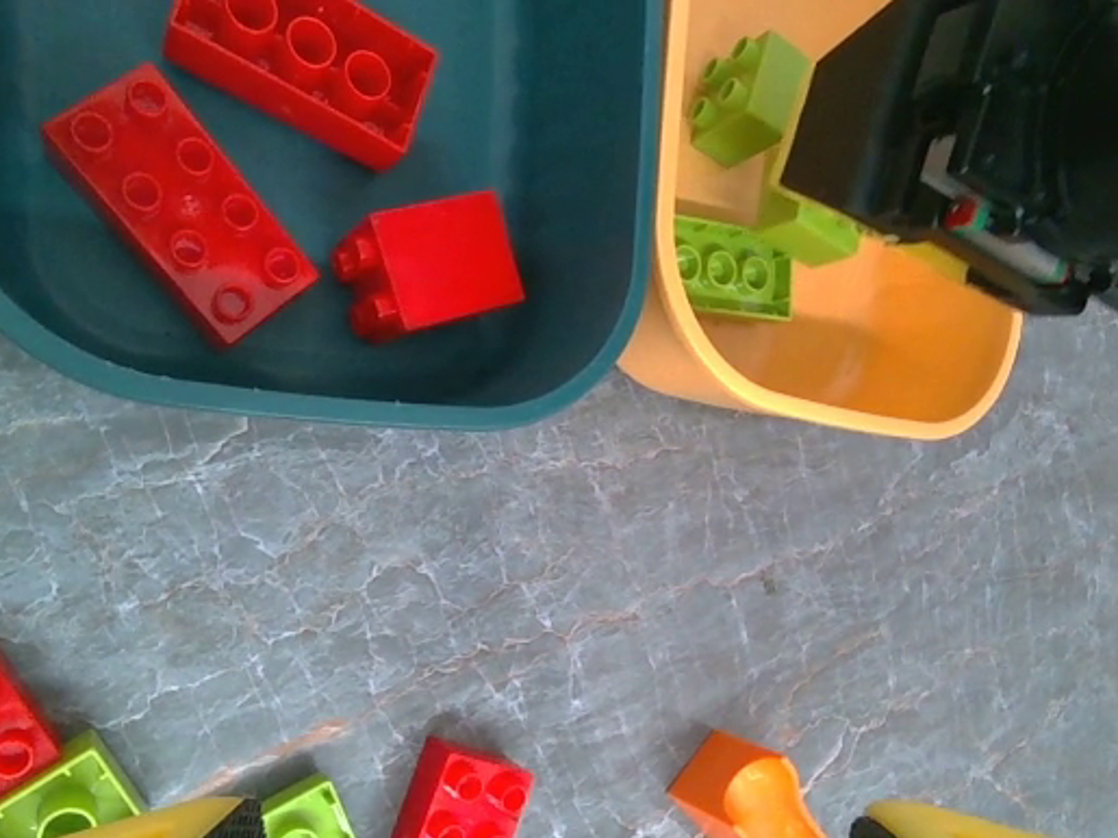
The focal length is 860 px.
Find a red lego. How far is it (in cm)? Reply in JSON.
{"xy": [129, 142], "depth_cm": 20.5}
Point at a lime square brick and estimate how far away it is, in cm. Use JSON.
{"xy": [752, 92], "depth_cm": 28.1}
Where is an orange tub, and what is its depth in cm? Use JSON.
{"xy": [899, 352], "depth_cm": 34.3}
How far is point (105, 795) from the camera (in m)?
0.210
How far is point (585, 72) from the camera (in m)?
0.248
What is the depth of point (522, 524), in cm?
28.6
